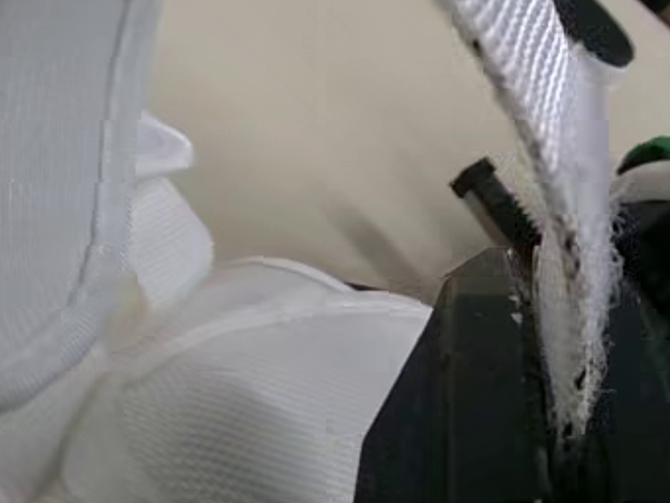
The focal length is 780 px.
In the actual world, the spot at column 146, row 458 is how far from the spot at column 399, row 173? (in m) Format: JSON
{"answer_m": 0.191}
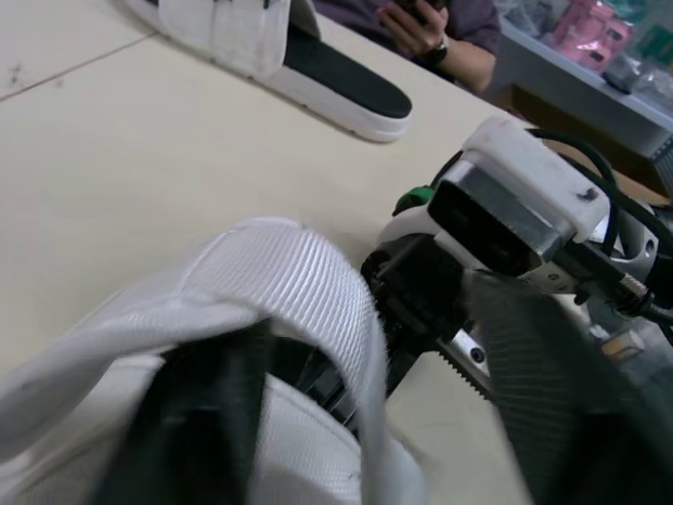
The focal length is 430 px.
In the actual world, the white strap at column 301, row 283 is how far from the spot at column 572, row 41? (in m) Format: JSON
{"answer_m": 1.448}
